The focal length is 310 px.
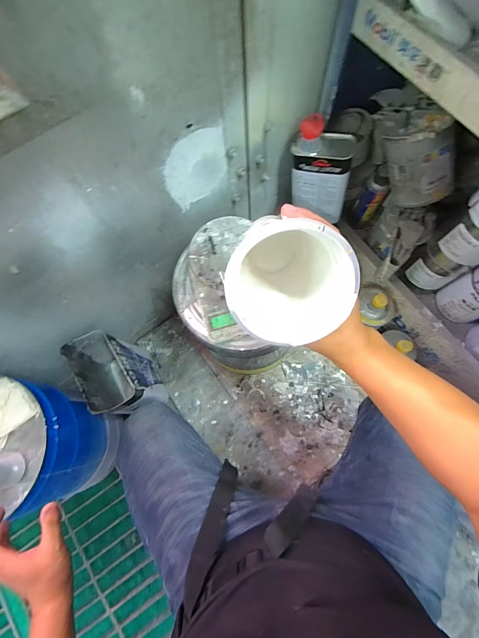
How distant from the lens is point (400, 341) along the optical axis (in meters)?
0.779

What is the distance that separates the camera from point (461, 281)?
2.353 ft

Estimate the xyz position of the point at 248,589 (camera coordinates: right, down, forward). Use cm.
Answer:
(1.0, 28.7, 31.9)

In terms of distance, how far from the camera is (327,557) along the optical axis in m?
0.374

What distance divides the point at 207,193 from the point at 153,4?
303 mm

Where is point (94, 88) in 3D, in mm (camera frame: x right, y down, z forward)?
(-161, -255, 350)

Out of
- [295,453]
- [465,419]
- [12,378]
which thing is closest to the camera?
[465,419]

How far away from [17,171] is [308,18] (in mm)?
439

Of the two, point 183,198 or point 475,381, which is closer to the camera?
point 183,198

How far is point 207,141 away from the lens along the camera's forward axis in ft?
1.676

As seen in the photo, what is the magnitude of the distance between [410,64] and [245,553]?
68.5 centimetres

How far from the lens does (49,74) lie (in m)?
0.318

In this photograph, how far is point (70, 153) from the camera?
1.291ft

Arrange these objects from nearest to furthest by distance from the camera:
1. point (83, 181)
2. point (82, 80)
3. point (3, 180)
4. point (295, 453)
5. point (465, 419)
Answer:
point (465, 419) < point (82, 80) < point (3, 180) < point (83, 181) < point (295, 453)

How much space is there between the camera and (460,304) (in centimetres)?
72.7

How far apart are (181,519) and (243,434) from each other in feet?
1.236

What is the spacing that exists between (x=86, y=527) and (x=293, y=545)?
677 millimetres

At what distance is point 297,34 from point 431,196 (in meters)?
0.376

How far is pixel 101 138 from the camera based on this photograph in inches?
15.87

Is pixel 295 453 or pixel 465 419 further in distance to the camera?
pixel 295 453

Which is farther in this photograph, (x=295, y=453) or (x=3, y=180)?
(x=295, y=453)

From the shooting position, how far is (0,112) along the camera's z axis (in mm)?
321

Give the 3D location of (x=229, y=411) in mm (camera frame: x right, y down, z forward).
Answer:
(-28, 269, 881)
